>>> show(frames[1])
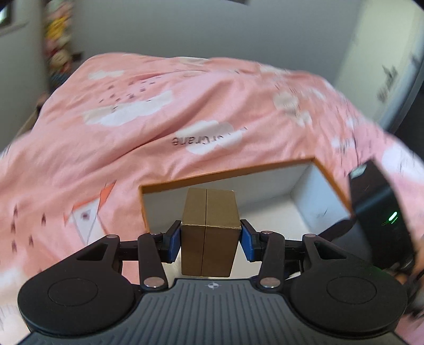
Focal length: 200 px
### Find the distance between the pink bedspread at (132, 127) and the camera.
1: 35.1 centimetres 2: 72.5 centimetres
1

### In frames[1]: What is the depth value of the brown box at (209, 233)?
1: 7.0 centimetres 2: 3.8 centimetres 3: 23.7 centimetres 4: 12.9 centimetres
4

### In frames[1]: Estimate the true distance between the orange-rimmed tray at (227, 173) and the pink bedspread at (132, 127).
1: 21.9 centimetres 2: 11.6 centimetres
1

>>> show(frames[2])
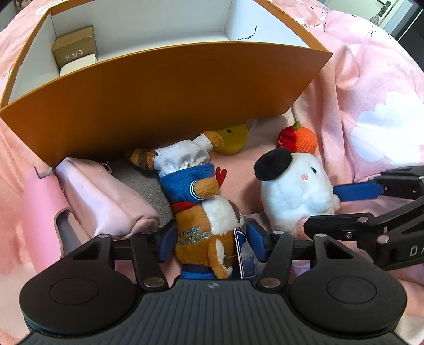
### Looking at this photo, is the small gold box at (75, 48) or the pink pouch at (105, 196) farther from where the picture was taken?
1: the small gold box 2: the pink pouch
1

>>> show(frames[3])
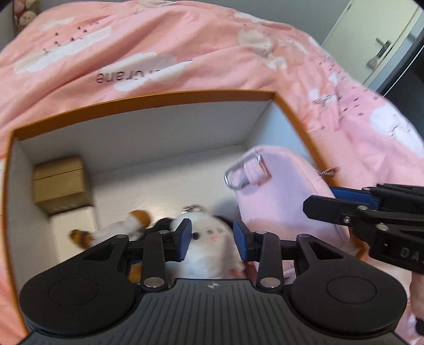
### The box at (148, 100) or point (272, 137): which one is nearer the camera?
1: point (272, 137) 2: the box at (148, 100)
2

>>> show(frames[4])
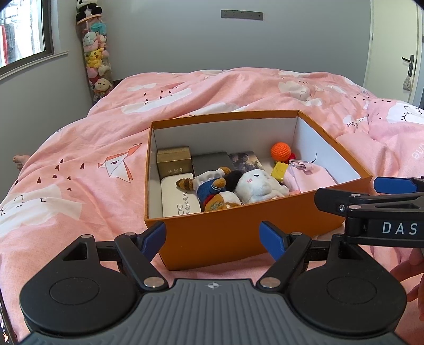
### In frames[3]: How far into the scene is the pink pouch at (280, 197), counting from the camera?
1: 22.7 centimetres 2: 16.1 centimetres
2

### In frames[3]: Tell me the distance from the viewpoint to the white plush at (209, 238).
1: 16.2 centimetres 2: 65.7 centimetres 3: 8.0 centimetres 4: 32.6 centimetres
1

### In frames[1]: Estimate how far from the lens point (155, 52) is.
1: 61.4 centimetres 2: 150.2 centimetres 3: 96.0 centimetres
2

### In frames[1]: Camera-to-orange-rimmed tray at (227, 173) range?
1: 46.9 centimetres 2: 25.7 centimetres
2

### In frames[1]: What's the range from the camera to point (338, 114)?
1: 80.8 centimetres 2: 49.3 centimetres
1

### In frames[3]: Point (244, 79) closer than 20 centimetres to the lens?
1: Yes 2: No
2

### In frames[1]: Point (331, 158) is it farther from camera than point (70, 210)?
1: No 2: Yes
2

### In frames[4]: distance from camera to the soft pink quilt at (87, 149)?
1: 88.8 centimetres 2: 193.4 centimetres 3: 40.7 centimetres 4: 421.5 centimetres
3

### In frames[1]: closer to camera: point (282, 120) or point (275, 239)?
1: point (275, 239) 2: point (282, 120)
1

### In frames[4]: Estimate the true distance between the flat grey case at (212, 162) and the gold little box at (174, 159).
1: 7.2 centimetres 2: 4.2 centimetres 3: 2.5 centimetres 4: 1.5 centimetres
1

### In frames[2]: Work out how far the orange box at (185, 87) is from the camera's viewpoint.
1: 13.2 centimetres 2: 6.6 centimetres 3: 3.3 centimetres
1

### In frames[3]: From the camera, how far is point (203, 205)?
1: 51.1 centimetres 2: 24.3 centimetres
2

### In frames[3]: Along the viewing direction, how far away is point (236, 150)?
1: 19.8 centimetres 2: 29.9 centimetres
2

